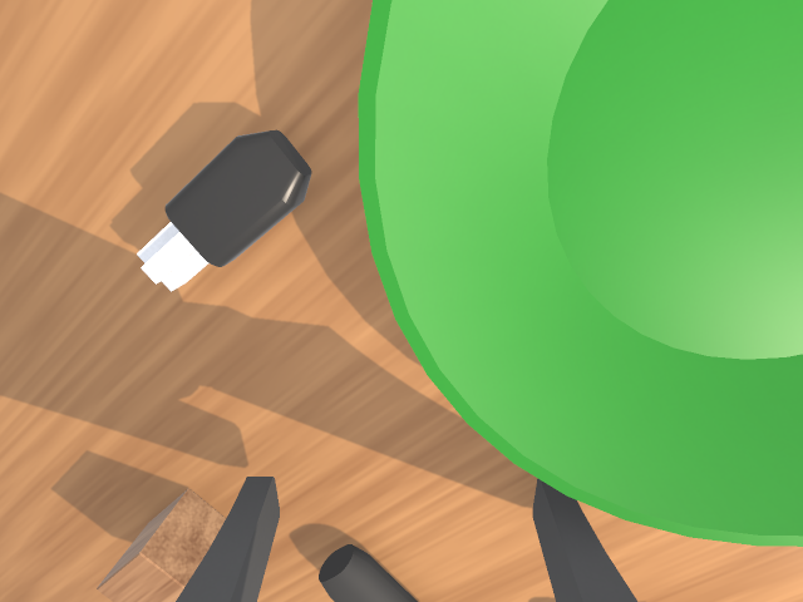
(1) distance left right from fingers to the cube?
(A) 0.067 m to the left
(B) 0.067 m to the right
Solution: A
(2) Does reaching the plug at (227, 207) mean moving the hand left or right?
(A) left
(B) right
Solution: A
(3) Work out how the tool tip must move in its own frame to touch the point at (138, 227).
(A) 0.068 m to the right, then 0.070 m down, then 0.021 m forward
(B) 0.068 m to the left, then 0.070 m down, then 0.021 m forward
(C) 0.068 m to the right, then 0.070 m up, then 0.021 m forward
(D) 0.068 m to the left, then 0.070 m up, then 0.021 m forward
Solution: D
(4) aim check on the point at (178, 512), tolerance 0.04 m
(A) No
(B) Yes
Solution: A
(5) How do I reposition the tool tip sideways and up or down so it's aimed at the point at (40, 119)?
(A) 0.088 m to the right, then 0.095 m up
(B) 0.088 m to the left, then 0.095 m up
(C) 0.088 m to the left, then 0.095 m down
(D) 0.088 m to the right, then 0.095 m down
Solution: B
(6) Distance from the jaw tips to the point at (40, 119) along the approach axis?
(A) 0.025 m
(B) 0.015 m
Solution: A
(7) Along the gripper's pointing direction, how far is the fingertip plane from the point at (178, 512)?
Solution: 0.006 m.
